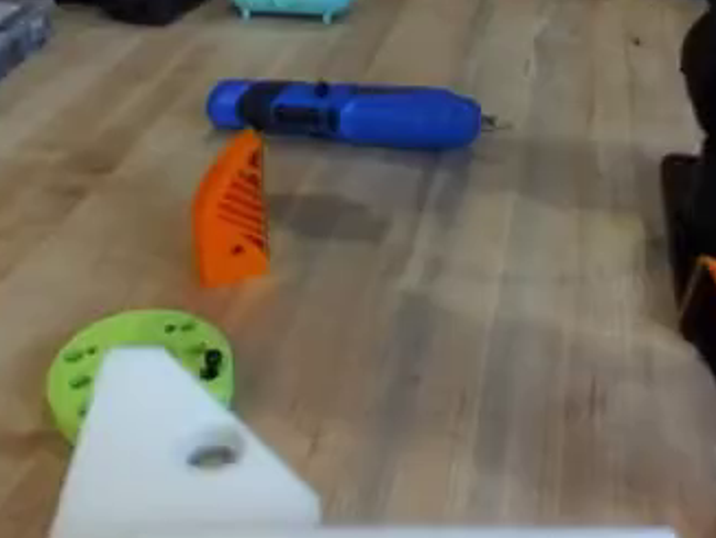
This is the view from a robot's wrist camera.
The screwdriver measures 42 millimeters across.
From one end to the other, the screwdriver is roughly 207 millimeters.
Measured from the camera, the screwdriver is 578 millimeters away.
